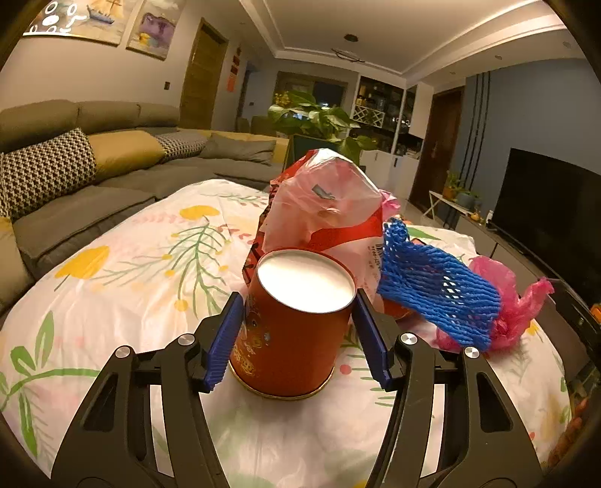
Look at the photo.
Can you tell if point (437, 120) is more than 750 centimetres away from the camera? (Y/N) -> N
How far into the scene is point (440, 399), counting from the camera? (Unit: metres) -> 0.127 metres
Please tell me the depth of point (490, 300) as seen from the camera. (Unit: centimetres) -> 15.3 centimetres
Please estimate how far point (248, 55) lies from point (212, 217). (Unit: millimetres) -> 4617 millimetres
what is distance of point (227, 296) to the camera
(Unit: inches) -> 7.4 inches
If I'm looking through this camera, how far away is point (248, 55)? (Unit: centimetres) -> 322.4 centimetres
